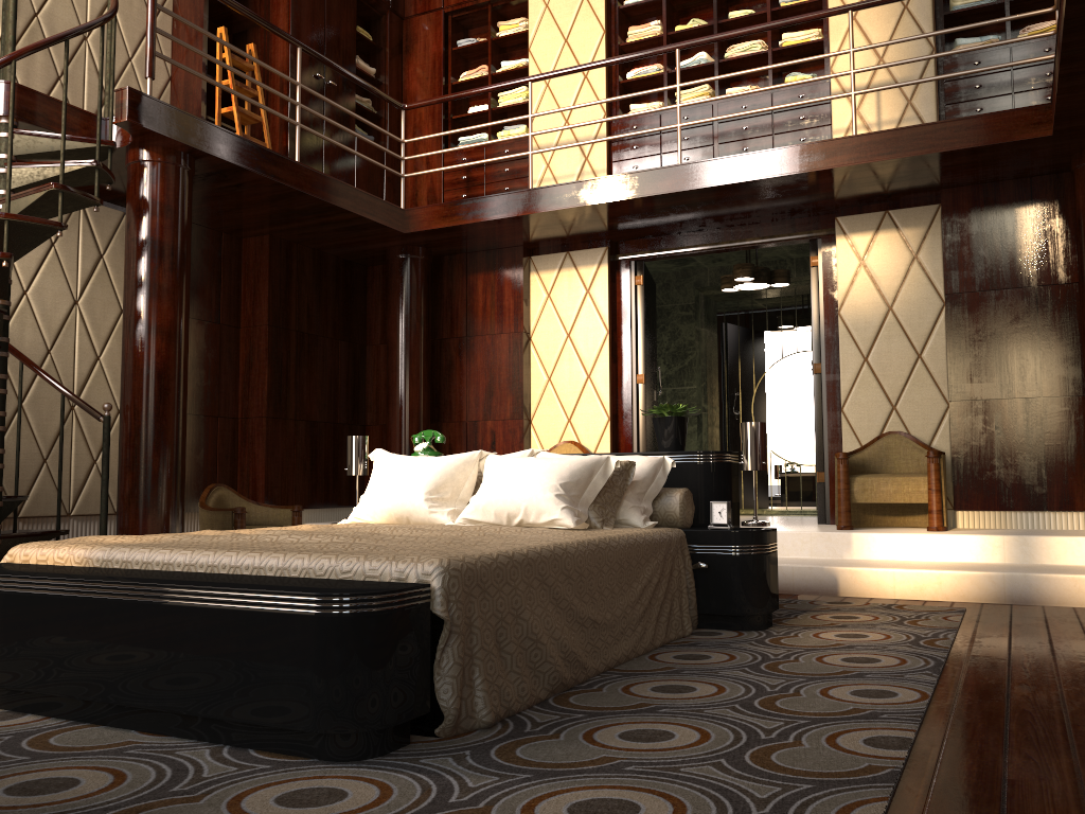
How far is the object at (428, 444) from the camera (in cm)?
443.1
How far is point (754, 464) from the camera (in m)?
3.461
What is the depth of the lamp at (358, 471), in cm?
429.5
